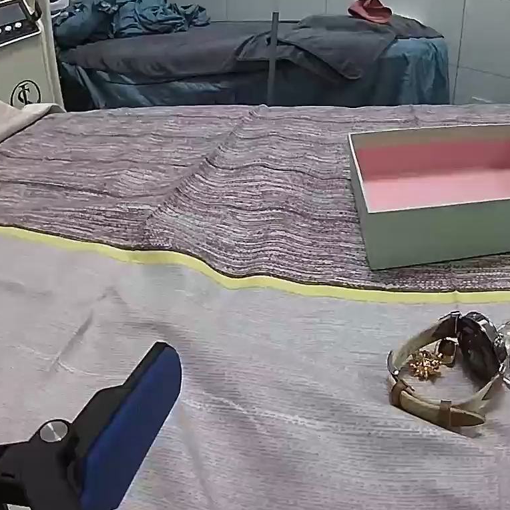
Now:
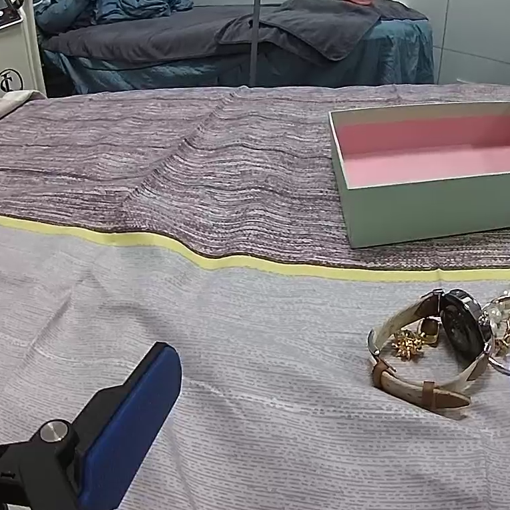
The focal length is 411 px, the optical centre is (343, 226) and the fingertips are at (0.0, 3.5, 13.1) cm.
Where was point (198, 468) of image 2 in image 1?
[221, 481]
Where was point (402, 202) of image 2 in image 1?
[420, 225]
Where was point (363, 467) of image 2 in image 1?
[381, 482]
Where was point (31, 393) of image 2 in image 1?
[51, 405]
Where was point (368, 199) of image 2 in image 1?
[388, 222]
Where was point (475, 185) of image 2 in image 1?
[491, 209]
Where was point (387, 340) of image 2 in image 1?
[406, 360]
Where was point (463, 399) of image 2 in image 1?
[478, 417]
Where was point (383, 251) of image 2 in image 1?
[402, 273]
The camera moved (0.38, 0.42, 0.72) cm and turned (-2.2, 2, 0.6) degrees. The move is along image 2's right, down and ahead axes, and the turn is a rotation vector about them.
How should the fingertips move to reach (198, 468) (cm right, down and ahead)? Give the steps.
Match in image 1: (221, 481)
Lens distortion: too large to triangulate
Estimated depth ~ 14.4 cm
Right of the camera ~ -6.1 cm
Down from the camera ~ 10.2 cm
Offset = (right, down, depth) - fingertips = (-6.1, 10.2, 14.4) - (0.0, 3.5, 13.1) = (-6.1, 6.7, 1.3) cm
Between the fingers? no
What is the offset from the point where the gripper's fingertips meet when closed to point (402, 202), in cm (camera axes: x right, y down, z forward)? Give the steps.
Match in image 1: (420, 225)
Lens distortion: small
Without the rotation = (420, 225) rotated by (2.2, -2, -0.6) degrees = (405, 209)
Parallax in y = 209 - 202 = 7 px, too small to triangulate
Estimated depth ~ 26.9 cm
Right of the camera = (x - centre x) * depth / focal length = (402 - 343) * 26.9 / 411 = 3.9 cm
Down from the camera = (y - centre y) * depth / focal length = (202 - 226) * 26.9 / 411 = -1.6 cm
Offset = (right, down, depth) - fingertips = (3.9, -1.6, 26.9) - (0.0, 3.5, 13.1) = (3.9, -5.1, 13.8) cm
Between the fingers? no
